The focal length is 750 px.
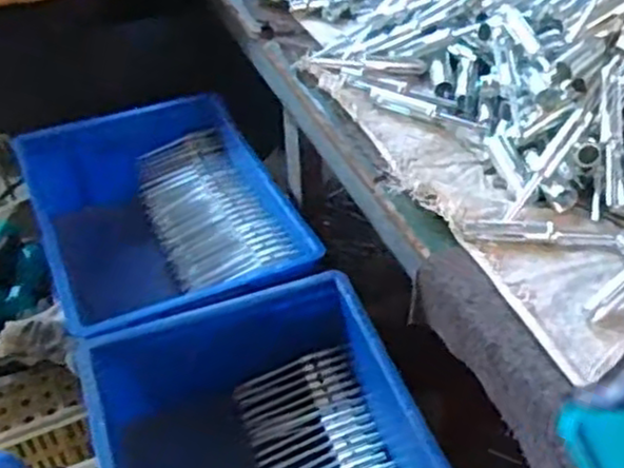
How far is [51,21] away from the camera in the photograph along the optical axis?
121.1 centimetres

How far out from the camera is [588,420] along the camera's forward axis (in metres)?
0.27

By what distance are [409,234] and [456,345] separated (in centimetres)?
10.3

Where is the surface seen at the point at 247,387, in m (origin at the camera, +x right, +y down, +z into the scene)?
(-0.076, 0.180, 0.877)

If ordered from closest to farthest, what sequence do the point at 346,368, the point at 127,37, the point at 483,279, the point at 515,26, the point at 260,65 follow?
the point at 483,279 < the point at 515,26 < the point at 346,368 < the point at 260,65 < the point at 127,37

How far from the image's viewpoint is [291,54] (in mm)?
855

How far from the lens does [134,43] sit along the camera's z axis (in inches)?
52.07

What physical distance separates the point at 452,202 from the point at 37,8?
829 millimetres

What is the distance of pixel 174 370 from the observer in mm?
844

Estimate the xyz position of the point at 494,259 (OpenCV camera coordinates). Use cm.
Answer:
(14.9, 2.1, 60.4)

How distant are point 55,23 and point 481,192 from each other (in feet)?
2.75

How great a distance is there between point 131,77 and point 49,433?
2.284 ft

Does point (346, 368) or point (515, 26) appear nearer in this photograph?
point (515, 26)

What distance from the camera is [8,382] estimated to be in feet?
3.06

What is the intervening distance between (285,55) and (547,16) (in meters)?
0.29

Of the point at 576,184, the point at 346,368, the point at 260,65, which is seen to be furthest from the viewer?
the point at 260,65

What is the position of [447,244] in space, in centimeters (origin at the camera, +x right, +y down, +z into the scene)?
(11.4, 0.8, 62.6)

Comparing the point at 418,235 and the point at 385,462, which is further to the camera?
the point at 385,462

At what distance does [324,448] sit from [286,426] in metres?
0.06

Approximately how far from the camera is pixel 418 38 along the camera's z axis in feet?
2.72

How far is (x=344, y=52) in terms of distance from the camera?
0.85m

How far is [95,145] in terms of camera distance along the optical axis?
43.85 inches

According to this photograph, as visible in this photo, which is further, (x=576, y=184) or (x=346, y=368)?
(x=346, y=368)
